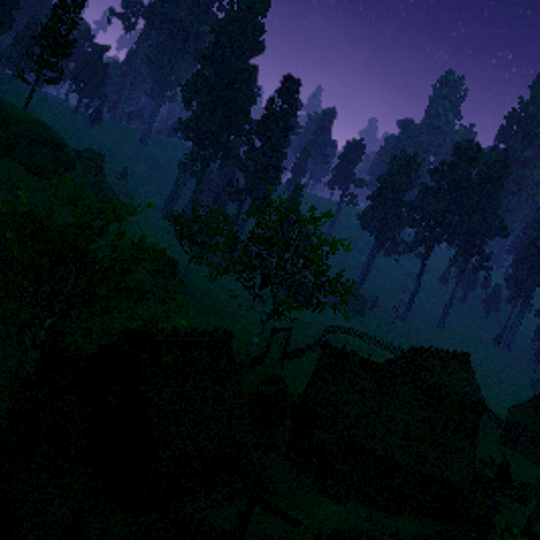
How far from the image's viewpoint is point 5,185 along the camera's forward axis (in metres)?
66.0

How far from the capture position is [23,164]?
67945 mm

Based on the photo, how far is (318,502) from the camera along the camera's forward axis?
4190 cm

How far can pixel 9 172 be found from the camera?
66.7m
